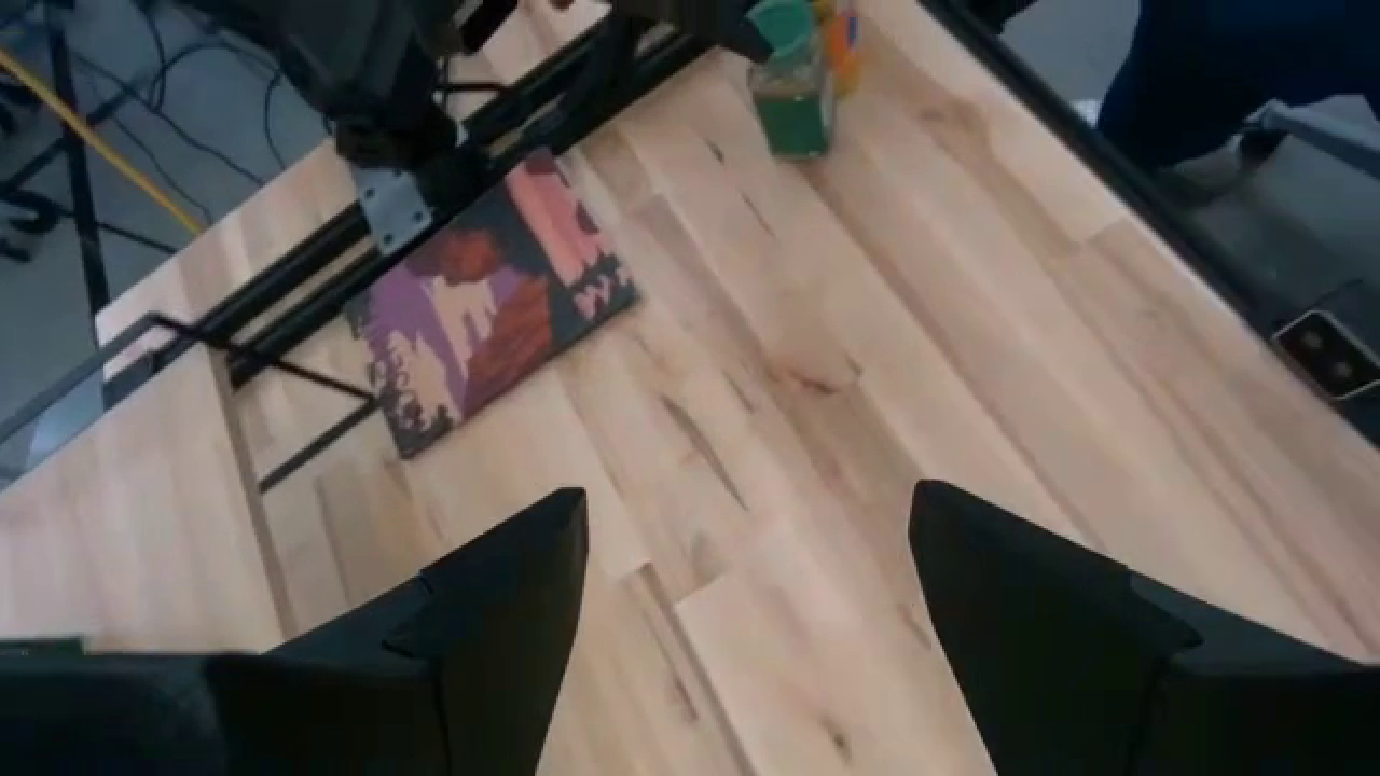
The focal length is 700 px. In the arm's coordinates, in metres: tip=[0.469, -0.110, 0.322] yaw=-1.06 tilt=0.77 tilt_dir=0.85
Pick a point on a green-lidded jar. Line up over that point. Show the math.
Green-lidded jar: at (788, 82)
Where the gripper would land: (893, 620)
Gap right in the image ~ -0.023 m
Gap up in the image ~ 0.302 m
Image right, in the arm's axes = (cos(yaw), sin(yaw)) = (cos(-1.06), sin(-1.06)) = (0.489, -0.872)
Image up, in the arm's axes = (-sin(yaw), cos(yaw)) = (0.872, 0.489)
Move = gap right * image right + gap up * image up = -0.023 * (0.489, -0.872) + 0.302 * (0.872, 0.489) = (0.252, 0.168) m
New position = tip + move = (0.469, -0.110) + (0.252, 0.168) = (0.721, 0.058) m
Distance to move = sqrt(0.252**2 + 0.168**2) = 0.303 m
Lined up before moving (within 0.02 m)? 0.303 >= 0.02, so no
